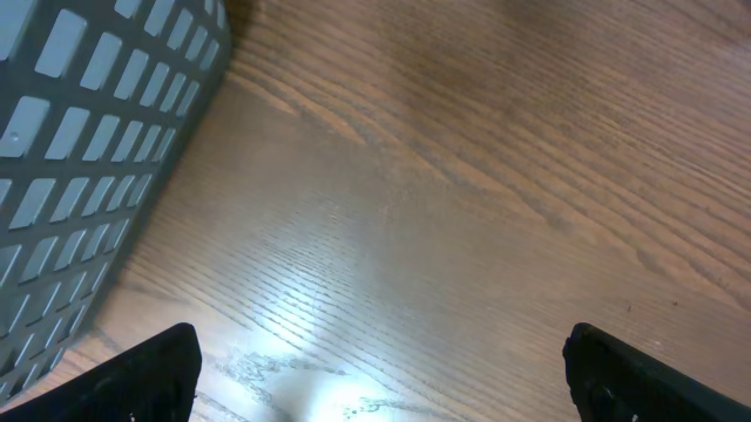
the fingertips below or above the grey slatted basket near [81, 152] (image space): below
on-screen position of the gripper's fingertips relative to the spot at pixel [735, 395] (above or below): above
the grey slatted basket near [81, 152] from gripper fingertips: 18 cm
